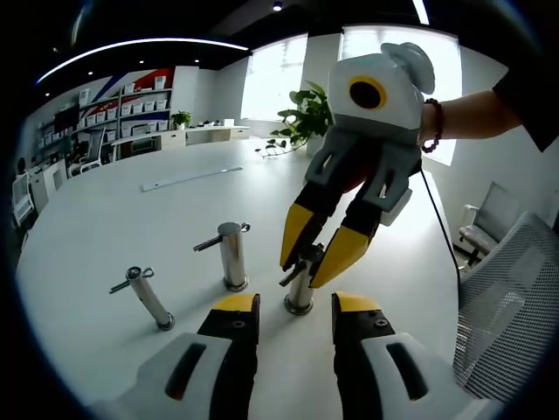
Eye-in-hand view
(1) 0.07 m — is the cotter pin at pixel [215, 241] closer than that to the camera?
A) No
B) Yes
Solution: A
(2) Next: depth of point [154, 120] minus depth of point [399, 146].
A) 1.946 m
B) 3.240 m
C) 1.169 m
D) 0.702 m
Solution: B
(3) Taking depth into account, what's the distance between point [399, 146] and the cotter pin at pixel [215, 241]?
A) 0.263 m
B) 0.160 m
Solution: B
